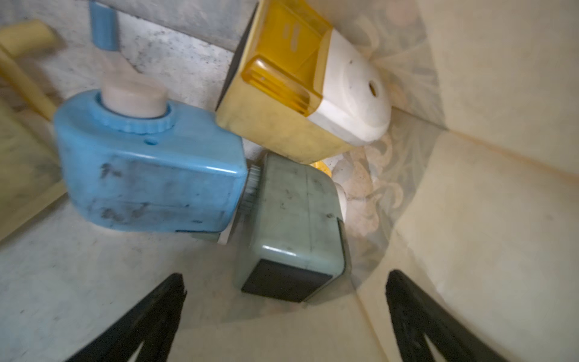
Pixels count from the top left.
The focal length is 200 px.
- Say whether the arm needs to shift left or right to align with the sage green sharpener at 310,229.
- Right
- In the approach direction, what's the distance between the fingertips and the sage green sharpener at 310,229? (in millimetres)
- 37 mm
